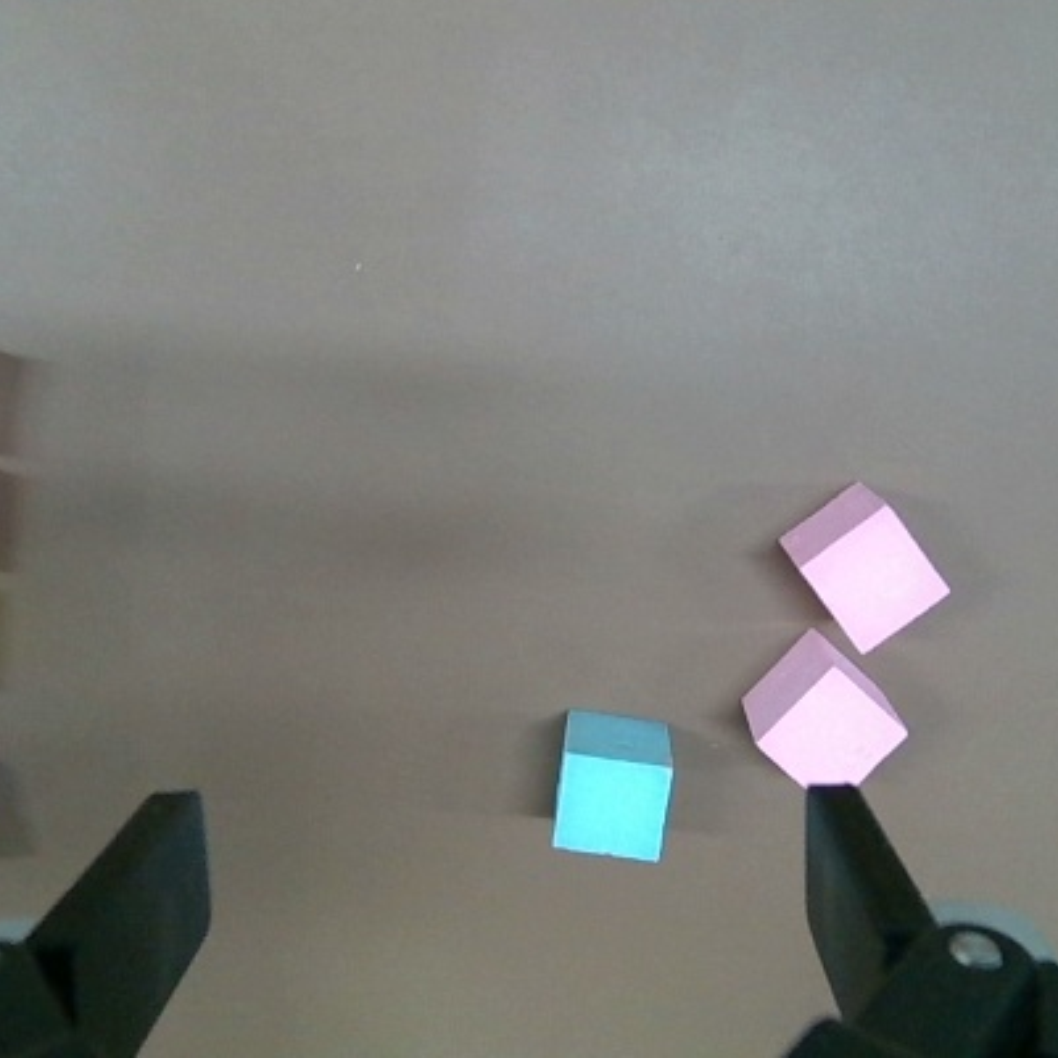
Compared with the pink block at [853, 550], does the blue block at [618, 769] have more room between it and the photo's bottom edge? no
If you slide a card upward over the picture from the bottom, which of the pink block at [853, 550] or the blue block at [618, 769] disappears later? the pink block
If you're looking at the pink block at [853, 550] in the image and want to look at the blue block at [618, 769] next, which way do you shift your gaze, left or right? left
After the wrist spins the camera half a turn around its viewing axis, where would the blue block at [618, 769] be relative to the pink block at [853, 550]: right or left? right
